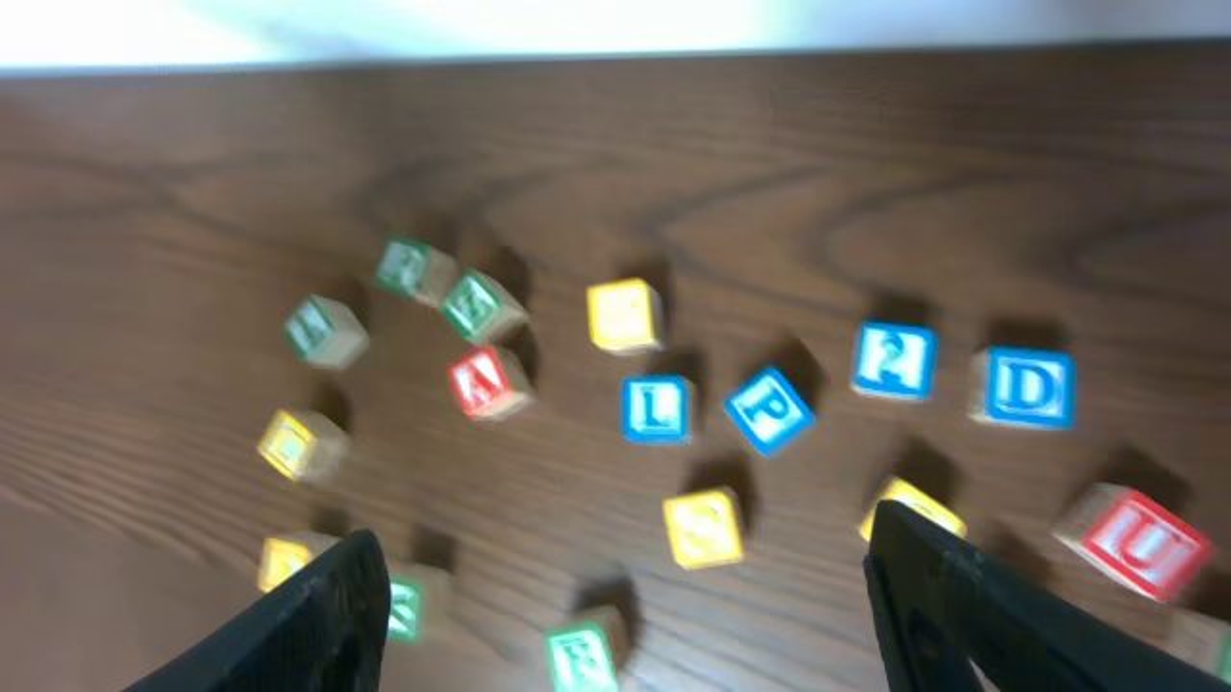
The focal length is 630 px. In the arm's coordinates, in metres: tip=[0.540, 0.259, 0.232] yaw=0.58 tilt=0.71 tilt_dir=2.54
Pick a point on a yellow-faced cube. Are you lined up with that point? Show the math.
Yellow-faced cube: at (703, 512)
Spot straight below the gripper: (755, 511)
Gap right in the image ~ -0.021 m
Gap up in the image ~ 0.001 m
Image right, in the arm's axes = (cos(yaw), sin(yaw)) = (cos(0.58), sin(0.58)) = (0.836, 0.548)
Image up, in the arm's axes = (-sin(yaw), cos(yaw)) = (-0.548, 0.836)
Move = gap right * image right + gap up * image up = -0.021 * (0.836, 0.548) + 0.001 * (-0.548, 0.836) = (-0.018, -0.011) m
Target = tip + move = (0.540, 0.259) + (-0.018, -0.011) = (0.522, 0.248) m
Length of the move = sqrt((-0.018)**2 + (-0.011)**2) = 0.021 m
Lined up (within 0.02 m)? 0.021 >= 0.02, so no
